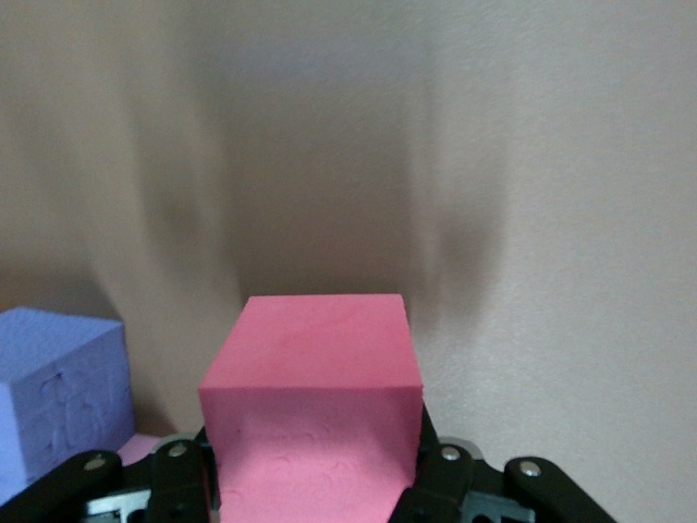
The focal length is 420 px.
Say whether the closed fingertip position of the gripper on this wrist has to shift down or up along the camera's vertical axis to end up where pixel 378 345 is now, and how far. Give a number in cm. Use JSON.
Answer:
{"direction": "up", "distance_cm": 3.8}

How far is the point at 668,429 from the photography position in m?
0.169

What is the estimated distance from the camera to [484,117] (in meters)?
0.151

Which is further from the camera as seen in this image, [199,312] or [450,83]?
[199,312]

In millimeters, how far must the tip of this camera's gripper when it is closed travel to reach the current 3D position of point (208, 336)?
68

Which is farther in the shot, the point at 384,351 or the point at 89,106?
the point at 89,106

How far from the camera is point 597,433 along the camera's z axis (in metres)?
0.174

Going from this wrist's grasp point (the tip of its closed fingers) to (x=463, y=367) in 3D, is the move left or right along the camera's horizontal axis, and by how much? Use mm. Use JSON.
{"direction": "right", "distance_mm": 57}

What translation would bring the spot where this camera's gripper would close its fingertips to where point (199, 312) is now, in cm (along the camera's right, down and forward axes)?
(-5.8, -4.2, 2.5)

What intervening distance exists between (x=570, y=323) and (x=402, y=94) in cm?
10.9

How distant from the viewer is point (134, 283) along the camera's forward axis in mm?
191

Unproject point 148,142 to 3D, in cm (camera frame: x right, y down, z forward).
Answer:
(-8.4, -5.1, 17.3)

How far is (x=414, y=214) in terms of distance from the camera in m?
0.163

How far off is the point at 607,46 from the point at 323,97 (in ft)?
0.321

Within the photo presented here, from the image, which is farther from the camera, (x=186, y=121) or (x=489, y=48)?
(x=186, y=121)

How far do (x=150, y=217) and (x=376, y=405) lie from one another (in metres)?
0.130

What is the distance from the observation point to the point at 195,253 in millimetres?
182

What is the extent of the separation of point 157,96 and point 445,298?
0.141 metres

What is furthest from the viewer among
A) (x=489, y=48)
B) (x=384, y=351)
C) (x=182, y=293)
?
(x=182, y=293)

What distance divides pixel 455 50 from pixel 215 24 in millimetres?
90

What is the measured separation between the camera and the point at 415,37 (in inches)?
5.83

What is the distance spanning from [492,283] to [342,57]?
0.336 feet

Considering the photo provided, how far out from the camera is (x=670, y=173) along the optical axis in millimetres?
146

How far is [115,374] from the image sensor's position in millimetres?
195

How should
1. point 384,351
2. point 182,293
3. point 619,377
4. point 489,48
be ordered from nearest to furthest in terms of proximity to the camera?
point 384,351, point 489,48, point 619,377, point 182,293

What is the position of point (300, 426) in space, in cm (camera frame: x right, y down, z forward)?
(-1.4, 4.3, 11.4)

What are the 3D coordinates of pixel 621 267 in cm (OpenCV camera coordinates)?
(10.0, 0.1, 15.6)
